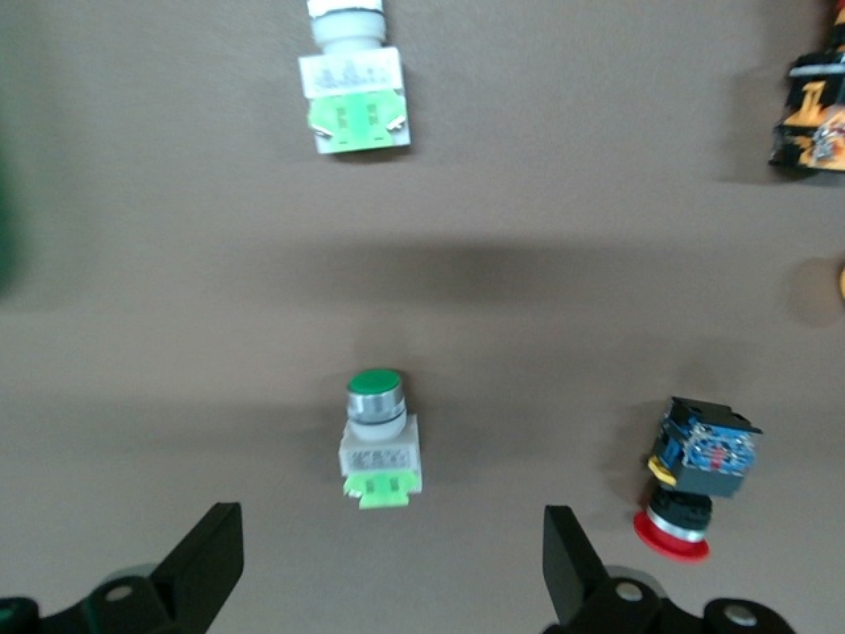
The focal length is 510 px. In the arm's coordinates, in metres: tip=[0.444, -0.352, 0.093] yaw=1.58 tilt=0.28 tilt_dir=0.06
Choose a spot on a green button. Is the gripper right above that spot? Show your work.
Green button: pixel (374, 382)
Spot straight below the gripper: (401, 392)
Error right in the picture ≈ -0.013 m
Error up in the picture ≈ 0.004 m
Picture right, in the arm's axes = (cos(yaw), sin(yaw)) = (cos(1.58), sin(1.58)) = (-0.009, 1.000)
Picture up, in the arm's axes = (-sin(yaw), cos(yaw)) = (-1.000, -0.009)
Move = error right × picture right + error up × picture up = -0.013 × (-0.009, 1.000) + 0.004 × (-1.000, -0.009) = (-0.004, -0.013) m
Goal = tip + move = (0.444, -0.352) + (-0.004, -0.013) = (0.440, -0.365) m
Length of the move = √((-0.004)² + (-0.013)²) = 0.014 m
Lined up (within 0.02 m)? 0.014 < 0.02, so yes
